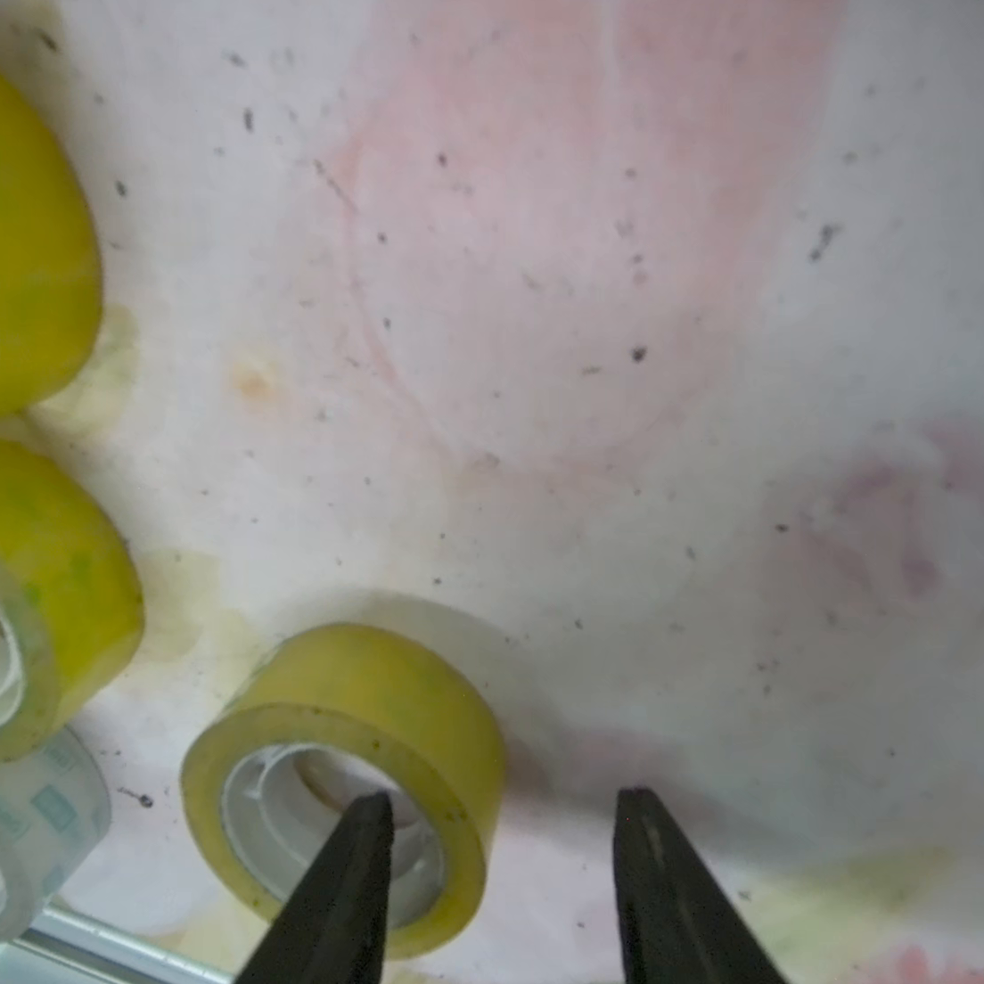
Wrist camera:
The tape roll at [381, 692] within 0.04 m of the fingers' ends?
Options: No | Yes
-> Yes
